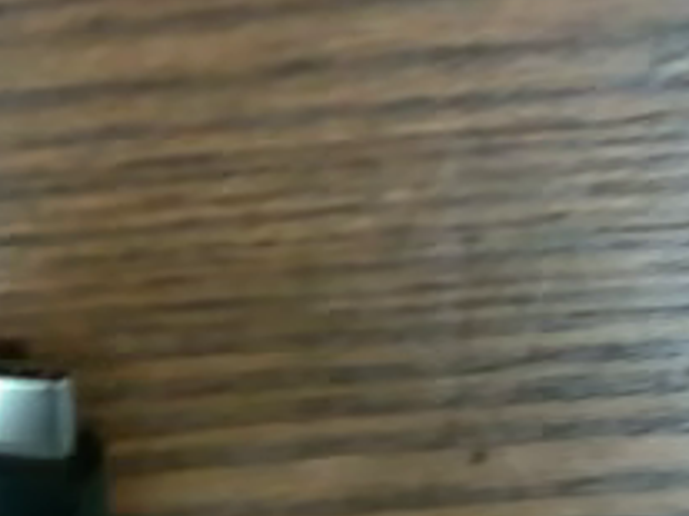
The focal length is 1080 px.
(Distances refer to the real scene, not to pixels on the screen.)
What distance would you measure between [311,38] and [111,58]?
0.012 m

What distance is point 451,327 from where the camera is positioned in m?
0.078

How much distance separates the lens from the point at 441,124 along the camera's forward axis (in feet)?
0.232

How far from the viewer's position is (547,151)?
7.3 cm

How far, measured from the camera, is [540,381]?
3.22 inches

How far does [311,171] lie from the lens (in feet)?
0.233

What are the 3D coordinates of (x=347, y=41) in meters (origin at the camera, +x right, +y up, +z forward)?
(0.000, 0.013, 0.067)

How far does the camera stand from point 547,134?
2.85 inches

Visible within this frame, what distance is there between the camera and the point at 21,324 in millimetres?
73

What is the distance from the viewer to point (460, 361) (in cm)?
8.0

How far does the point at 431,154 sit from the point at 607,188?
0.47 inches

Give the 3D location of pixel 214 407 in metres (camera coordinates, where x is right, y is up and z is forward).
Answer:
(-0.010, -0.011, 0.079)

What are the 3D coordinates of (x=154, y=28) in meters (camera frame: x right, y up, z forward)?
(-0.011, 0.014, 0.065)

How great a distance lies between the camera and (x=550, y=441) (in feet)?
0.278
